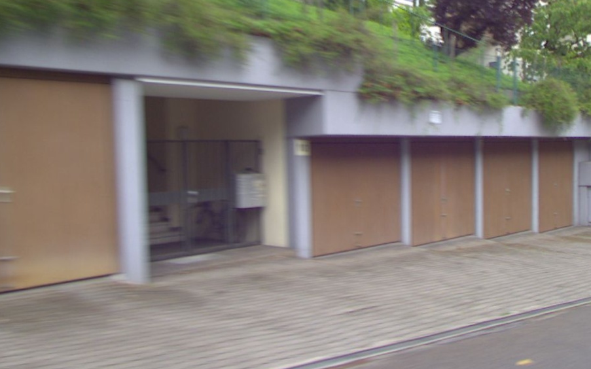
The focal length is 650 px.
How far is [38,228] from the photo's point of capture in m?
7.59

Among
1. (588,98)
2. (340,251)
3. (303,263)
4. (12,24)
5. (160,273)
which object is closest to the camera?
(12,24)

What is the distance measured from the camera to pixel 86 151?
26.3ft

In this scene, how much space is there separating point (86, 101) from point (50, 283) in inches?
83.2

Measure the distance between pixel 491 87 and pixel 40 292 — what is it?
10.4 meters

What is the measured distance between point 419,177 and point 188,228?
4.92 meters

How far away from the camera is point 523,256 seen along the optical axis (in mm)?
12277

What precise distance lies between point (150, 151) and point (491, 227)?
8332mm

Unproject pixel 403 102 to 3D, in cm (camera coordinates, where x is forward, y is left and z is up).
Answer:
(1187, -200, 146)

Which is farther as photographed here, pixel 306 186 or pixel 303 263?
pixel 306 186

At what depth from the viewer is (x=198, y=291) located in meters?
7.88

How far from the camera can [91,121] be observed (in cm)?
803

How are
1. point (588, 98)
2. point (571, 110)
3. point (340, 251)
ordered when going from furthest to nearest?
point (588, 98), point (571, 110), point (340, 251)

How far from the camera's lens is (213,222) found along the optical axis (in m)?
12.9

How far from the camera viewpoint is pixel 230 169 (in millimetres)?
11186

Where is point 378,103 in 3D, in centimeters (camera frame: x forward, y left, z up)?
(1148, -150, 139)

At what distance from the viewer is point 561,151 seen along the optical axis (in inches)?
730

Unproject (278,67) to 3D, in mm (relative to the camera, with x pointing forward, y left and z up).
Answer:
(9845, 235, 1703)

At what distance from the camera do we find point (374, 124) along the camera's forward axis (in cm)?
1148

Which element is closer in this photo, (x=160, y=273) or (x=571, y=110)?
(x=160, y=273)

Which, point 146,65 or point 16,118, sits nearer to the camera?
point 16,118

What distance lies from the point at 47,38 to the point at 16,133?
42.4 inches

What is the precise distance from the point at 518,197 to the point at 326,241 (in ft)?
23.9
